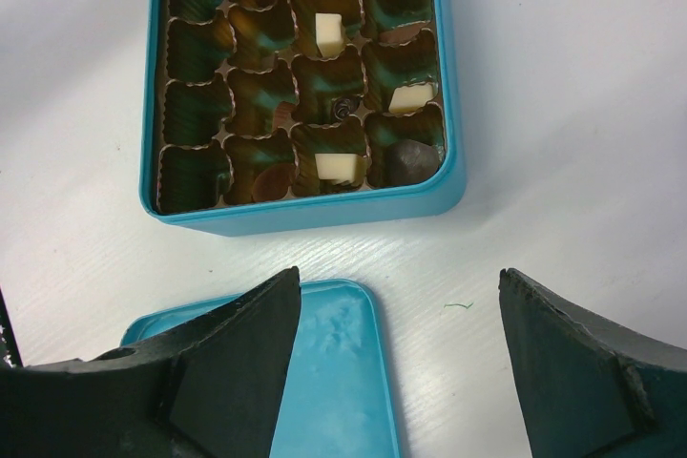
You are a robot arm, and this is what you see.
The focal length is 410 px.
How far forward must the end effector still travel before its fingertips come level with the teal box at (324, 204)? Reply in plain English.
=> 6.4 cm.
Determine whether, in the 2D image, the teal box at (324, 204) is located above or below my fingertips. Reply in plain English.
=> In the 2D image, the teal box at (324, 204) is above the fingertips.
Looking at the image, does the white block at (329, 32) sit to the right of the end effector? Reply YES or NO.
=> NO
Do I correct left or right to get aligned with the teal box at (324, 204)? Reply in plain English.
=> Looks like left.
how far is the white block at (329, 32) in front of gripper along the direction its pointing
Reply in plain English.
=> 16.9 cm in the pointing direction.
